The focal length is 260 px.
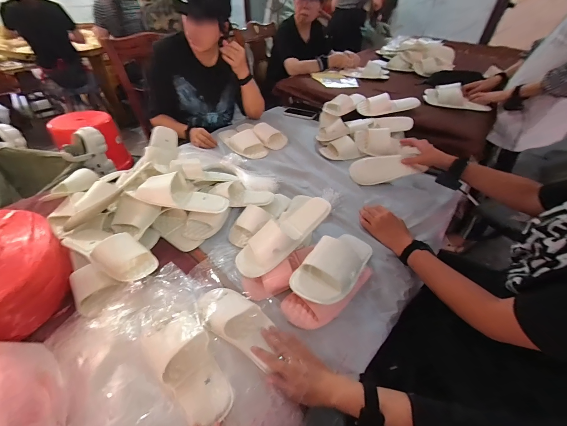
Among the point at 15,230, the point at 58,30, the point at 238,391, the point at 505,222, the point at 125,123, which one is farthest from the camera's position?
the point at 125,123

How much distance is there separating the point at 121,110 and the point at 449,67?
236.9 centimetres

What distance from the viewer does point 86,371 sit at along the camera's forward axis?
0.455m

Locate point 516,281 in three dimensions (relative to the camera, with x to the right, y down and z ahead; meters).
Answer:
(0.448, 0.132, 0.495)

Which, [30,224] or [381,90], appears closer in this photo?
[30,224]

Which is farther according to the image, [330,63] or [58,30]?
[58,30]

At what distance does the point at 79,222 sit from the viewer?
632 millimetres

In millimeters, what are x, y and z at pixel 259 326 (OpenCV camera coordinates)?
(-48, 228, 516)

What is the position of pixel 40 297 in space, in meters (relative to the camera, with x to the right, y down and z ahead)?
(-0.506, 0.176, 0.535)

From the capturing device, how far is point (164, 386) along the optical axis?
44.2cm

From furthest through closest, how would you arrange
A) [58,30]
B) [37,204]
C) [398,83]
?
[58,30]
[398,83]
[37,204]

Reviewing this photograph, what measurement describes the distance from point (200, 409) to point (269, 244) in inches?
12.17

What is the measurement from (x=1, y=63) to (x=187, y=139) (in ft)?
5.644

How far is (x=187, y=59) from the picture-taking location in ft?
3.323

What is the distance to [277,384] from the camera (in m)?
0.448

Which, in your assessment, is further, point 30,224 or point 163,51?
point 163,51

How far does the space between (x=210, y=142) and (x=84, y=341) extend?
0.743 m

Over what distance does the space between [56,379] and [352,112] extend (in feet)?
3.661

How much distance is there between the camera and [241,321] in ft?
1.681

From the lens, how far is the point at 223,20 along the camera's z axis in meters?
0.921

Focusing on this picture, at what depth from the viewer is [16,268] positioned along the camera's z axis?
490 millimetres

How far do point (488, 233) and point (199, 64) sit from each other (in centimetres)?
140.5

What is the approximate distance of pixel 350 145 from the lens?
947 mm
